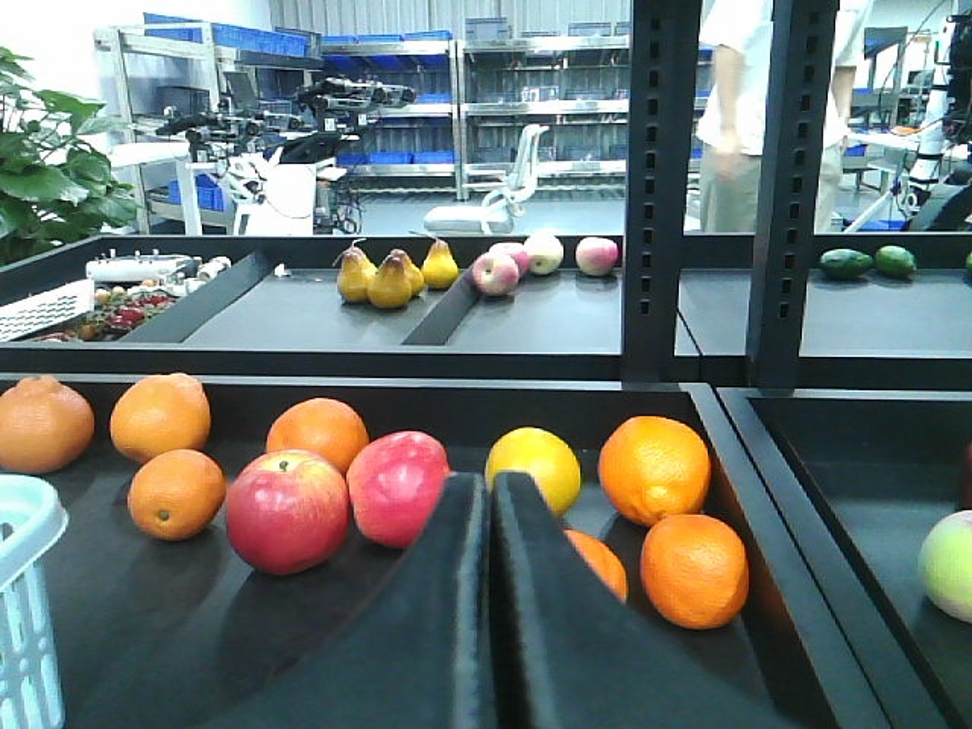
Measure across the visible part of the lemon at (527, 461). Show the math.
Physical size ≈ 8.2 cm
Opposite edges: (492, 446), (580, 485)
Apparent size = sqrt((580 - 492)^2 + (485 - 446)^2) = 96 px
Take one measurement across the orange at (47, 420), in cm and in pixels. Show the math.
Physical size ≈ 9.6 cm
Opposite edges: (47, 375), (47, 473)
Apparent size = 473 - 375 = 98 px
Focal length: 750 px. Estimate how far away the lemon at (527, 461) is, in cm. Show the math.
Distance = focal length * physical size / apparent size = 750 * 8.2 / 96 = 64.1 cm
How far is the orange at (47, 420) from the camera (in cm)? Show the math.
Distance = focal length * physical size / apparent size = 750 * 9.6 / 98 = 73.5 cm
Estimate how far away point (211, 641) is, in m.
0.52
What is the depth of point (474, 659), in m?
0.07
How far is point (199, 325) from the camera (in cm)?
122.4
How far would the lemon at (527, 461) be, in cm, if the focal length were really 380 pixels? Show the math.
Distance = focal length * physical size / apparent size = 380 * 8.2 / 96 = 32.5 cm
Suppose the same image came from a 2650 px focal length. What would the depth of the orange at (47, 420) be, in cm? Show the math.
Distance = focal length * physical size / apparent size = 2650 * 9.6 / 98 = 259.6 cm
